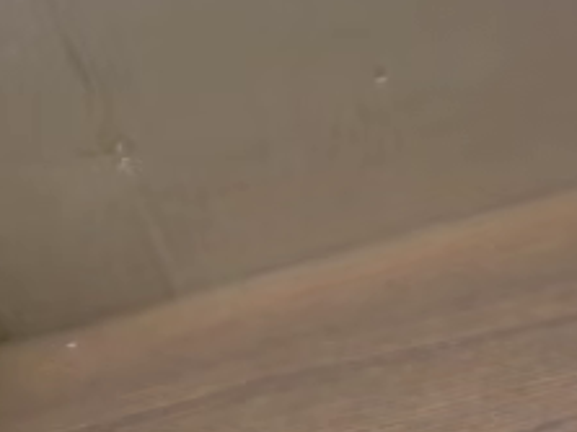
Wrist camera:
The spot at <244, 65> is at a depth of 59.4cm.
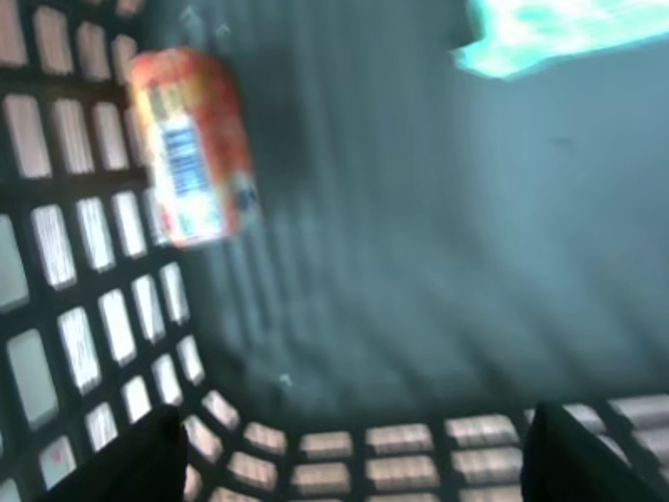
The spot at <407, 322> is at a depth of 26.0cm.
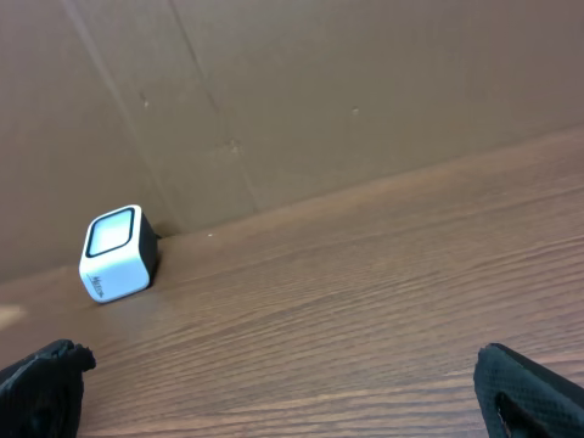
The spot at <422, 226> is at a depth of 46.5cm.
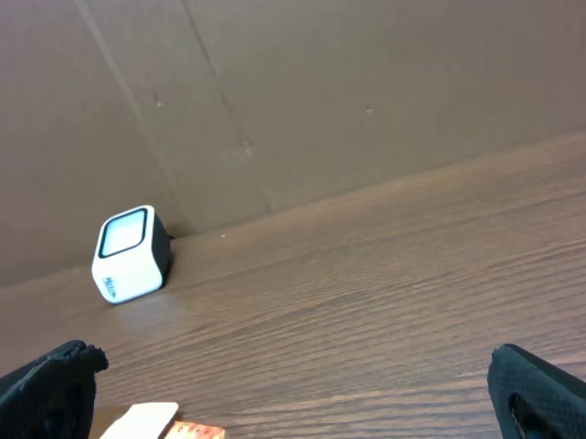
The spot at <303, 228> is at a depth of 57.5cm.
